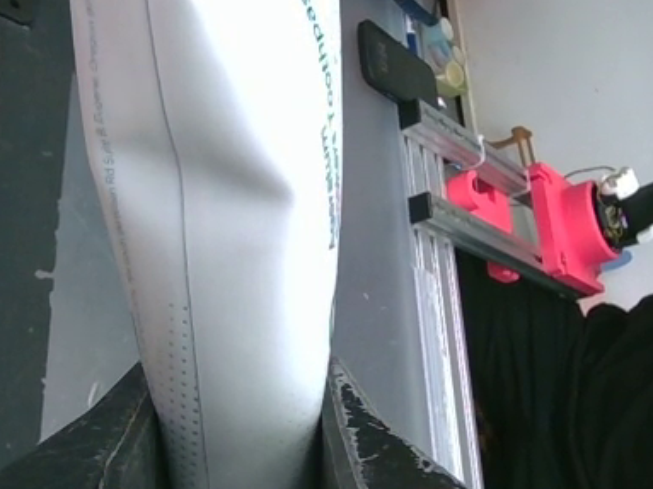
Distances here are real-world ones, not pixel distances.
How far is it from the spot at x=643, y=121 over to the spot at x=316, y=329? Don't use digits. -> two hundred sixty-two centimetres
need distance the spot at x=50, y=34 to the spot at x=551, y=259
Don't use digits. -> sixty-nine centimetres
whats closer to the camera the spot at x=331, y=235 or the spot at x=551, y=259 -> the spot at x=331, y=235
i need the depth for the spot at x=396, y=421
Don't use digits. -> sixty-six centimetres
